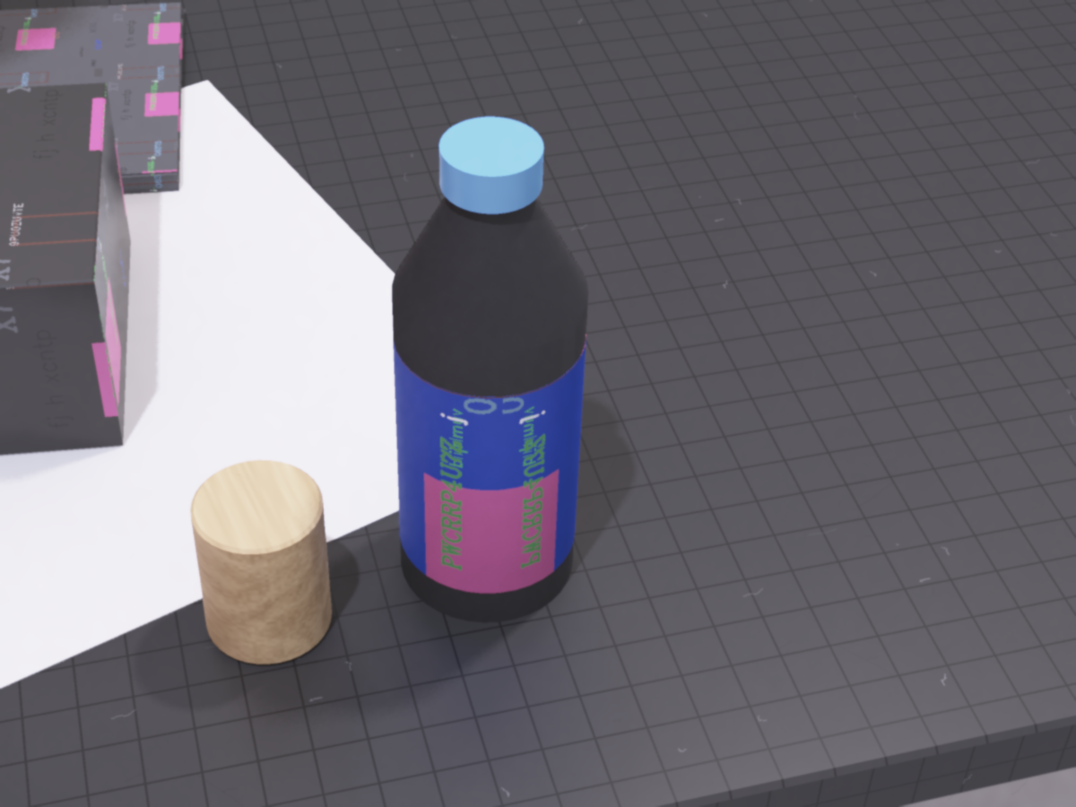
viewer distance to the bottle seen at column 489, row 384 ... 0.546 m
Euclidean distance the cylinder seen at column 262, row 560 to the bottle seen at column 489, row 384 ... 0.093 m
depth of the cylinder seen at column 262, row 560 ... 0.567 m
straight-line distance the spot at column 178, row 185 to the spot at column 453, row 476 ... 0.282 m
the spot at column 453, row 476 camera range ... 0.574 m
